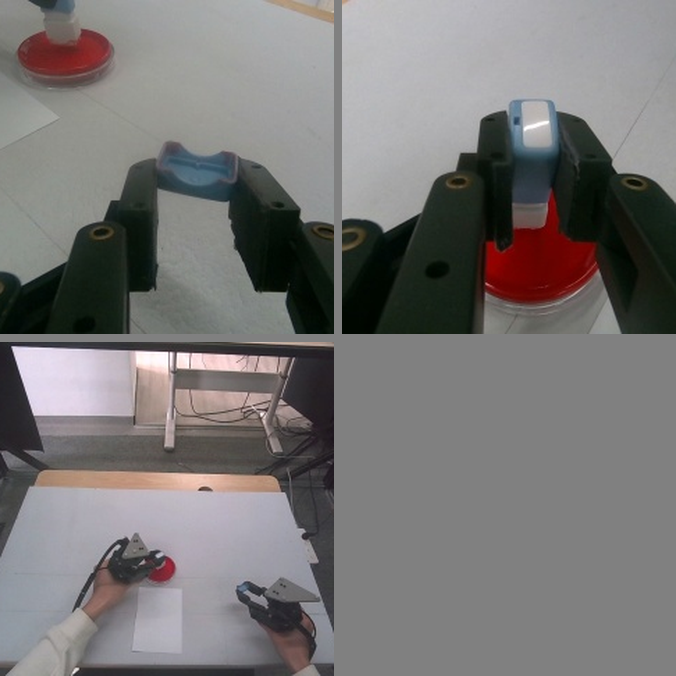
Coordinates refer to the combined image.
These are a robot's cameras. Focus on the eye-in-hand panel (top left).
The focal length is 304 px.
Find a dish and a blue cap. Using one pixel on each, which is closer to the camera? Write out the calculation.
Dish: at (66, 56), depth: about 24.6 cm
Blue cap: at (197, 170), depth: about 8.5 cm
Compare the depths: 8.5 < 24.6
Closer to the camera: blue cap
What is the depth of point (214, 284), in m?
0.142
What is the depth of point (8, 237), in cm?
15.1
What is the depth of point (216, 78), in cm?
26.1
